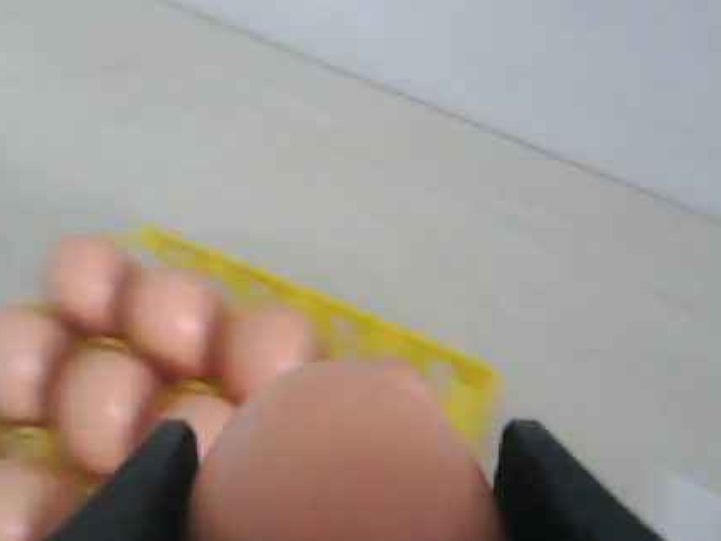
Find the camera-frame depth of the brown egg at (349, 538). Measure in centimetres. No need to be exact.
9 cm
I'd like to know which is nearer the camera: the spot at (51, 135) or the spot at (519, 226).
the spot at (519, 226)
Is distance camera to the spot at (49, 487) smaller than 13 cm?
no
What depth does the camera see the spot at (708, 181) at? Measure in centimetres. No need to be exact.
41 cm
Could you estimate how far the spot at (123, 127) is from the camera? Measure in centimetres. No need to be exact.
55 cm
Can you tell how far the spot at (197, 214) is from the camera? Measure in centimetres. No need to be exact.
48 cm
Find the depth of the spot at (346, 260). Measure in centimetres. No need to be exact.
44 cm
